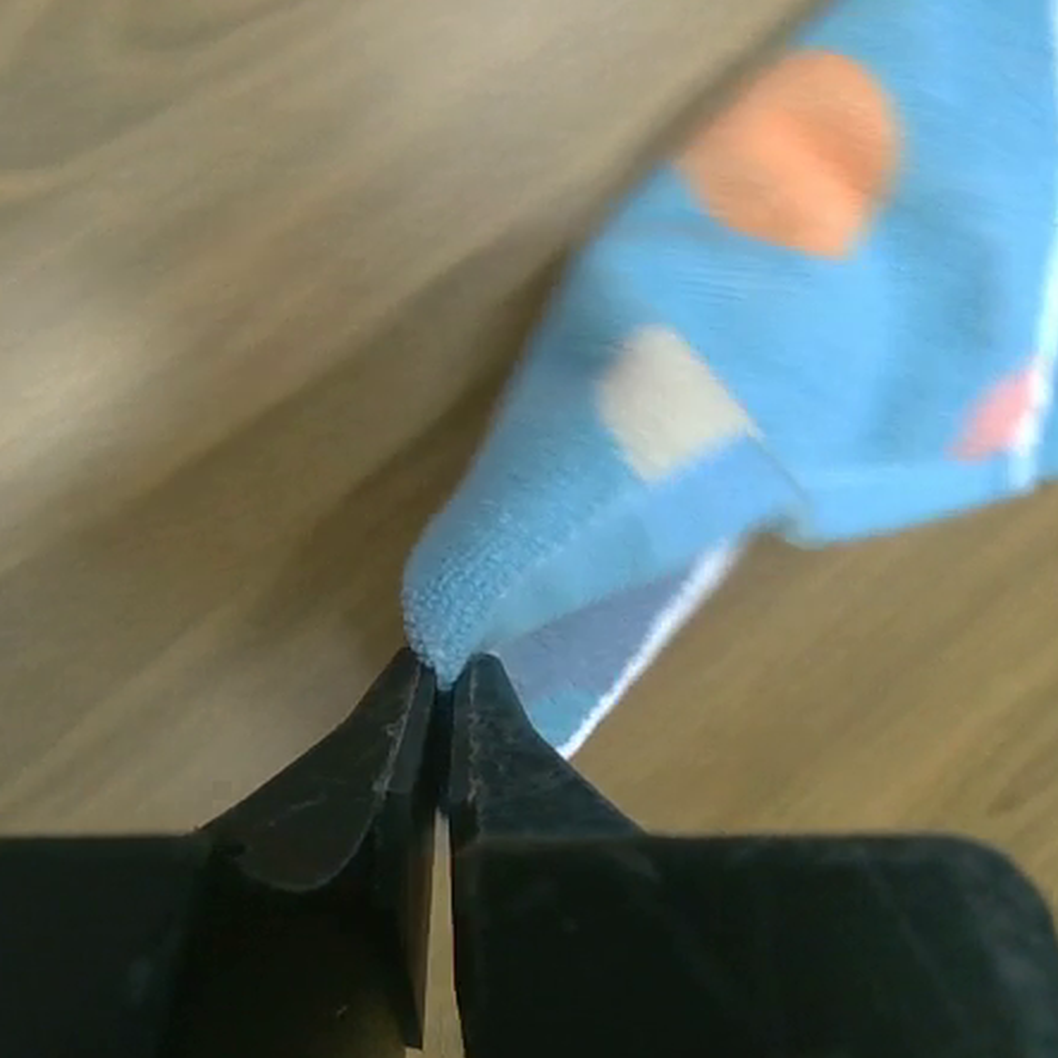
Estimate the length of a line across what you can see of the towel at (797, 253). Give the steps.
Actual span ≈ 10.7 cm
Endpoints: (725, 108), (932, 520)
Span in pixels = √((932 − 725)² + (520 − 108)²) = 461 px
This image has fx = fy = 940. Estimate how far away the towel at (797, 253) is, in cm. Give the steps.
Depth = focal length × actual span / span in pixels = 940 × 10.7 / 461 = 21.8 cm
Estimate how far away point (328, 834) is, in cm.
7.7
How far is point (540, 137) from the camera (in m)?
0.187
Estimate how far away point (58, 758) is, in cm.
19.1
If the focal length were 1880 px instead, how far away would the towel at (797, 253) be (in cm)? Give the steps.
Depth = focal length × actual span / span in pixels = 1880 × 10.7 / 461 = 43.6 cm
